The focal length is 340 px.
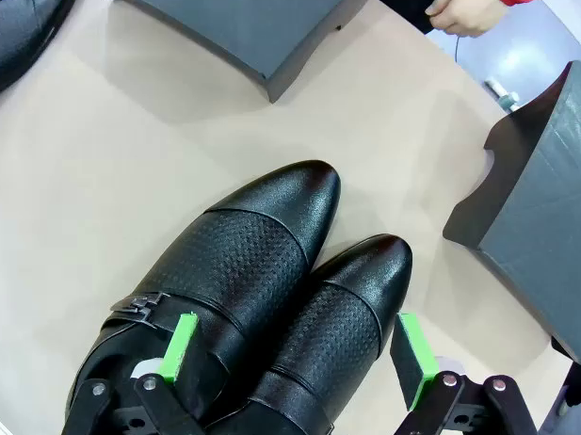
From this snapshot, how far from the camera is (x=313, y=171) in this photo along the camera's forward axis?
0.24 meters

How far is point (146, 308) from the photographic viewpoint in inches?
6.69

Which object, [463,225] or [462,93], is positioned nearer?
[463,225]

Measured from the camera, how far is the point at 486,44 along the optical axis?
1249 mm

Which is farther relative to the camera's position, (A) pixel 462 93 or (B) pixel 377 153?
(A) pixel 462 93

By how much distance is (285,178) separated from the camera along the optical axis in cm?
23.2

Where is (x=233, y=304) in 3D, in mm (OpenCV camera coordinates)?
(-31, 47, 179)

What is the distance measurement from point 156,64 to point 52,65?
4.52 inches

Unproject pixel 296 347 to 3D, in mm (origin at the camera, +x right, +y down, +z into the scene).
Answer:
(3, 74, 185)

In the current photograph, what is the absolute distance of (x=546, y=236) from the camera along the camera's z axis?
22.5 centimetres

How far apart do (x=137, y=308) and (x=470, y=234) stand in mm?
242

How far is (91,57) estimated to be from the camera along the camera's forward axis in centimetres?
26.0

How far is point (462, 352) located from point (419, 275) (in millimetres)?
89

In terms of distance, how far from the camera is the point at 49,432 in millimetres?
199

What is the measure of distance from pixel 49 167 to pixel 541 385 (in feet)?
1.79

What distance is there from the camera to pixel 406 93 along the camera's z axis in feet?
1.00

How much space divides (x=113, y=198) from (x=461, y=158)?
316 millimetres

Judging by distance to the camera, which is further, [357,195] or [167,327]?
[357,195]

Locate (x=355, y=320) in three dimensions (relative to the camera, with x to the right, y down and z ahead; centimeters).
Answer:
(4.1, 6.5, 20.7)

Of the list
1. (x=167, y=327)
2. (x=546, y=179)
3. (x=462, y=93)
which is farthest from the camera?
(x=462, y=93)

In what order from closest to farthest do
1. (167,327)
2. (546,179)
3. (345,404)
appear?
1. (167,327)
2. (345,404)
3. (546,179)

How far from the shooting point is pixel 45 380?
0.684ft

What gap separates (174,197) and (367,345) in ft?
0.58
